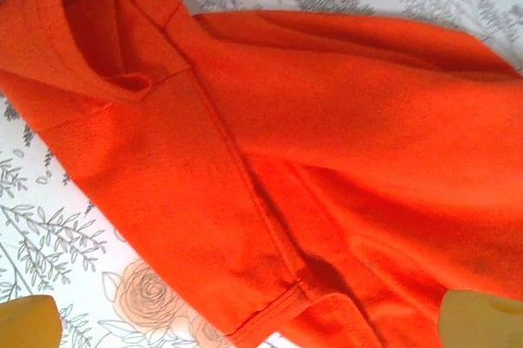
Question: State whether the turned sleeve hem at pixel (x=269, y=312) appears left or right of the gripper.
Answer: right

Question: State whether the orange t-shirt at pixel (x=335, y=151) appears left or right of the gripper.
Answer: right

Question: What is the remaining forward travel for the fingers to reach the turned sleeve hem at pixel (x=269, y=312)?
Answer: 86 millimetres

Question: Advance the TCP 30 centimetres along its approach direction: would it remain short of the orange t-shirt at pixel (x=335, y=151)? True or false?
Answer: false

